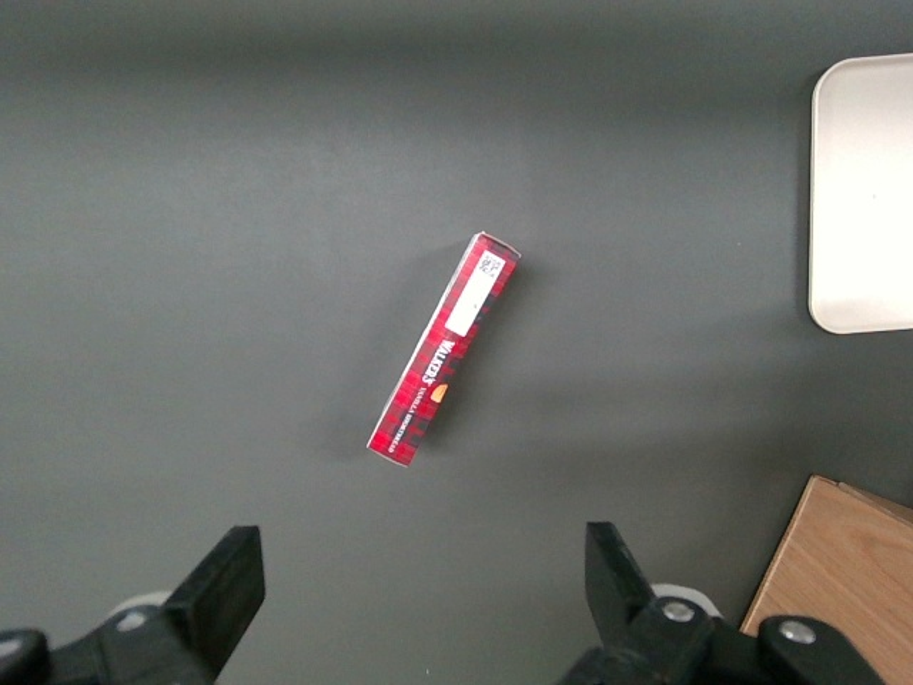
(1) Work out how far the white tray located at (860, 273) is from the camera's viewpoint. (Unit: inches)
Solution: Its depth is about 21.8 inches.
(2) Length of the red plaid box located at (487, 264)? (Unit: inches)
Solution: Probably 8.5 inches.
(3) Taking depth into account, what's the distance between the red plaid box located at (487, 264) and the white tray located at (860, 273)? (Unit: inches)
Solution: 15.4 inches or so.
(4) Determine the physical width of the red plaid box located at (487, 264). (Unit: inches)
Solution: Approximately 1.5 inches.
